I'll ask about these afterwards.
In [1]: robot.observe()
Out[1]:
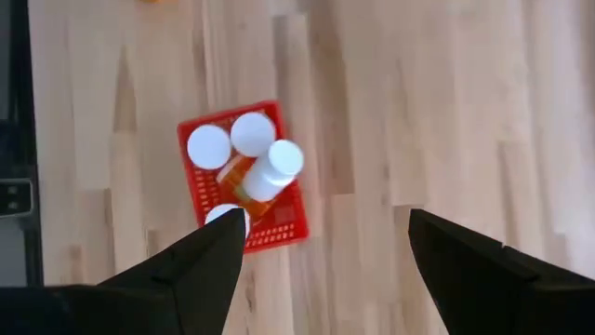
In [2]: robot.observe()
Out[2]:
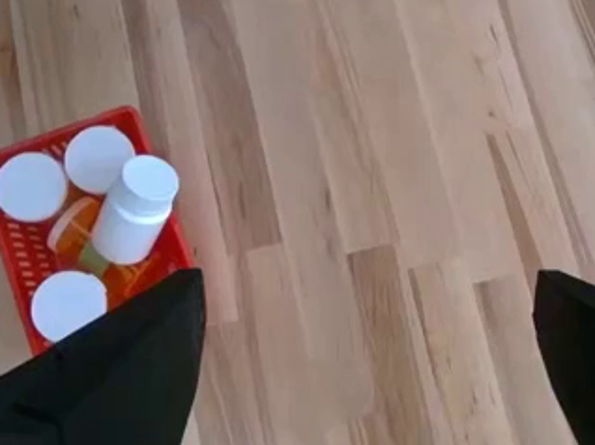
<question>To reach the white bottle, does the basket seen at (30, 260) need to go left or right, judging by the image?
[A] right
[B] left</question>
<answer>[A] right</answer>
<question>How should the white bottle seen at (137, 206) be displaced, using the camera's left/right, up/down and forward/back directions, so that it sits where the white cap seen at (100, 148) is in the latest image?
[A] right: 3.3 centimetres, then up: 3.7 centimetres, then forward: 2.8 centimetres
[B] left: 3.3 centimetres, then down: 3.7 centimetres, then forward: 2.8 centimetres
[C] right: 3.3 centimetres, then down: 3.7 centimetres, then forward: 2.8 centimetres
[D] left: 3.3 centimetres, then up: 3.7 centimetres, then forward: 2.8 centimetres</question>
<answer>[D] left: 3.3 centimetres, then up: 3.7 centimetres, then forward: 2.8 centimetres</answer>
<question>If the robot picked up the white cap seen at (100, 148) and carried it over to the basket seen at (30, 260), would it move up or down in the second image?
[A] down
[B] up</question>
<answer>[A] down</answer>
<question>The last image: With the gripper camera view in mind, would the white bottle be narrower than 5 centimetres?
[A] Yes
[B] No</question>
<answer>[A] Yes</answer>
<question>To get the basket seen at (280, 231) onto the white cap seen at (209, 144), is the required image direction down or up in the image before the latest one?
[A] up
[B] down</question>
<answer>[A] up</answer>
